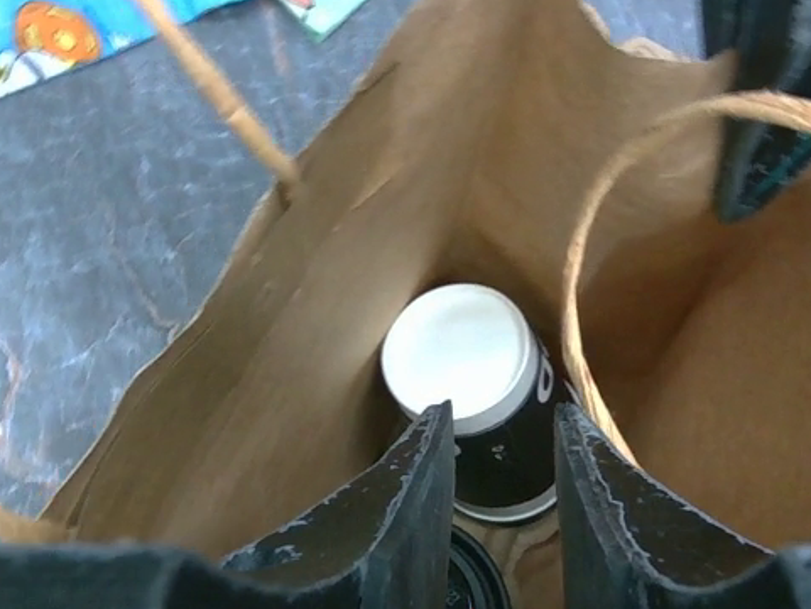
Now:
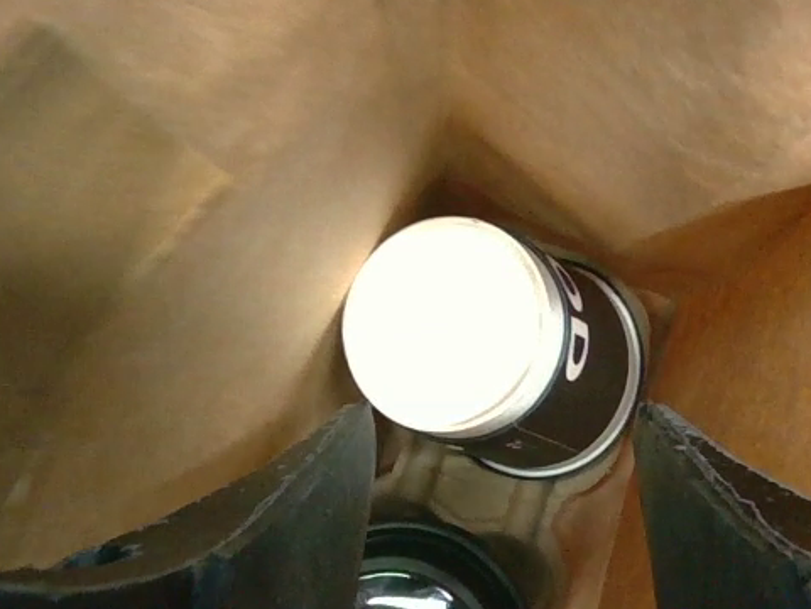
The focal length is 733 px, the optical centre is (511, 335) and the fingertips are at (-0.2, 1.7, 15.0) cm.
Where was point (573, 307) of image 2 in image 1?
[542, 349]
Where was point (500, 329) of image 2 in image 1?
[488, 359]
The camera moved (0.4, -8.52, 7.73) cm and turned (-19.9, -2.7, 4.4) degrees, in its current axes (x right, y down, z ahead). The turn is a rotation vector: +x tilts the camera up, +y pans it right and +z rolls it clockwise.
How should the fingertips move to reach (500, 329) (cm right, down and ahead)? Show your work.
Match in image 1: (488, 359)
Lens distortion: small
Corrected for the turn = (488, 359) rotated by (19.9, 2.7, -4.4) degrees = (514, 97)
Parallax in y = 97 - 329 = -232 px
Pixels from centre = 97 - 335 = -238 px
Depth = (focal length · move down - pixels from centre · move ahead) / parallax = (733 · (-8.52) - (-238) · 7.73) / (-232) = (-6245.16 - (-1839.74)) / (-232) = -4405.42 / (-232) = 19.0 cm
Right of the camera = (x - centre x) · depth / focal length = (500 - 511) · 19.0 / 733 = -0.3 cm
Down from the camera = (y - centre y) · depth / focal length = (329 - 335) · 19.0 / 733 = -0.2 cm
Offset = (right, down, depth) - fingertips = (-0.3, -0.2, 19.0) - (-0.2, 1.7, 15.0) = (-0.1, -1.9, 4.0) cm
Between the fingers? no
